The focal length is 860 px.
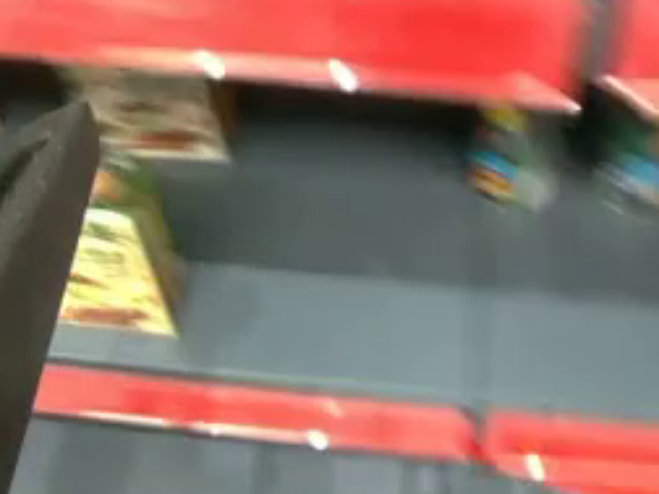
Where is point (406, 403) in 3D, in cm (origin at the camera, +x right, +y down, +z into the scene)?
(5.6, 10.7, 60.6)

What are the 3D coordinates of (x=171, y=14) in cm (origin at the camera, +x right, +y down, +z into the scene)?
(-5.5, -8.3, 30.4)

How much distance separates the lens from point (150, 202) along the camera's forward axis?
0.58 metres

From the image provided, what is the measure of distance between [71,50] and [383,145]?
1.385 ft

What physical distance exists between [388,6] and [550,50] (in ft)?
0.20

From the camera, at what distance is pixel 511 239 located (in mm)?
664

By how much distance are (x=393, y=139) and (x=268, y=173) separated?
10.9 cm

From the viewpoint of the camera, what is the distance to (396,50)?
302 mm

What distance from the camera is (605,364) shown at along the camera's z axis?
610 mm

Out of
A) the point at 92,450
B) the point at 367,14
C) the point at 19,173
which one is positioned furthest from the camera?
the point at 92,450

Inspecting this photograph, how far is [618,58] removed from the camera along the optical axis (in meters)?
0.30

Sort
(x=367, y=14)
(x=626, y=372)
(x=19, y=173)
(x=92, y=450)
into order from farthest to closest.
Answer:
1. (x=92, y=450)
2. (x=626, y=372)
3. (x=367, y=14)
4. (x=19, y=173)

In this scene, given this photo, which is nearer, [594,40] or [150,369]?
[594,40]

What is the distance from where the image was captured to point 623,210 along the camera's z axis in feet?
2.19

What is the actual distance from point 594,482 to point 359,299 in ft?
0.70

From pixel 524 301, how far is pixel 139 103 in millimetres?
331

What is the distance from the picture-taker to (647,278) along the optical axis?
0.64 metres

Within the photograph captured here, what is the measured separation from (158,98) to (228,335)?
191mm

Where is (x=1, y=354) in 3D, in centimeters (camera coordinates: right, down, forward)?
(-3.4, 1.1, 9.4)

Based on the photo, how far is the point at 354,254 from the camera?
66.7 cm

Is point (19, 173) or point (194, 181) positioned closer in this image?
point (19, 173)

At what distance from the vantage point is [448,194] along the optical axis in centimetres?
68.8

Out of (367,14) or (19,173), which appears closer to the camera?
(19,173)
